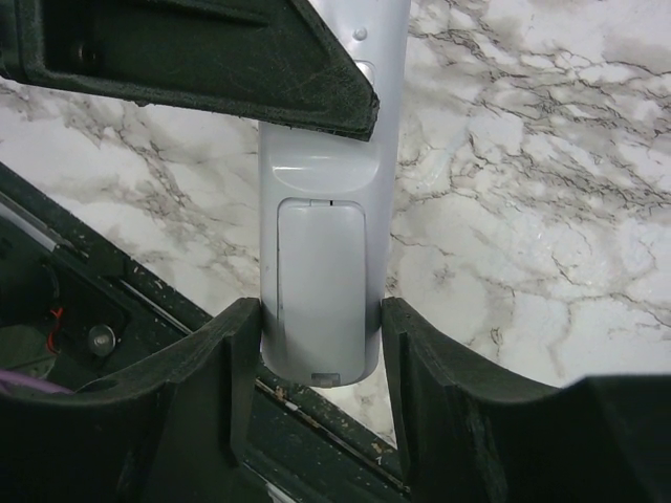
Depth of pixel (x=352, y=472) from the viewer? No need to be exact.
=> 34 centimeters.
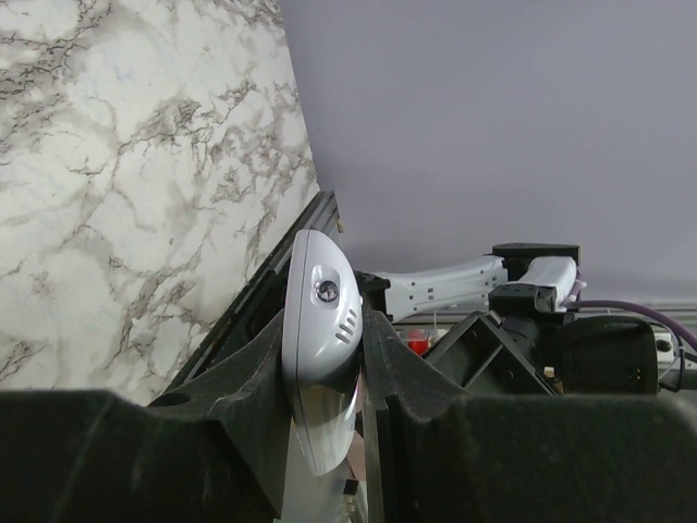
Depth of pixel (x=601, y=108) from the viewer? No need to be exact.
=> 66 centimeters.
